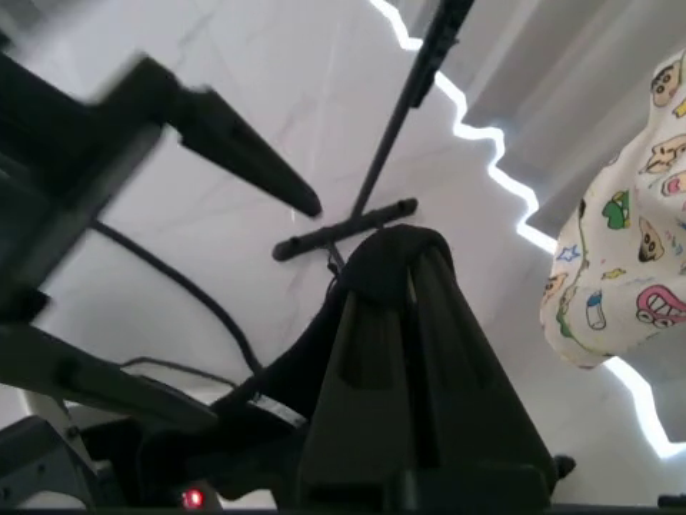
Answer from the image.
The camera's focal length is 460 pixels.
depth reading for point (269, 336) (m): 1.01
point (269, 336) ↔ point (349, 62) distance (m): 0.85
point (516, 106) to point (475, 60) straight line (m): 0.17
